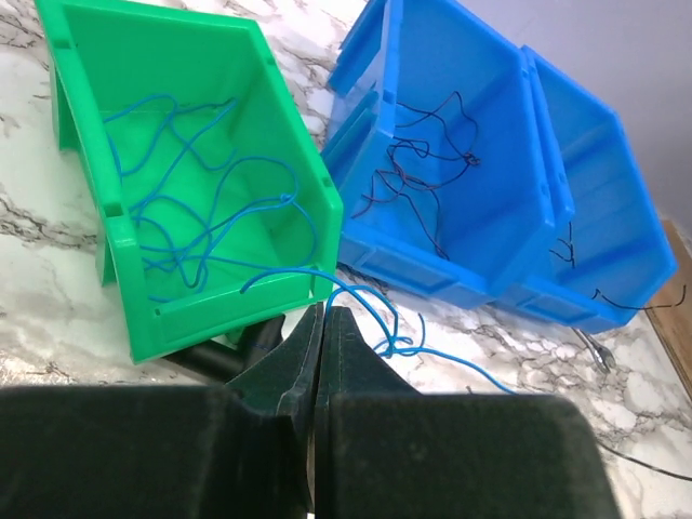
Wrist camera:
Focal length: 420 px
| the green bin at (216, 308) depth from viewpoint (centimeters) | 22.1 |
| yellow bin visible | no |
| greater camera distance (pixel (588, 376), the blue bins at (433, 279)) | pixel (588, 376) |
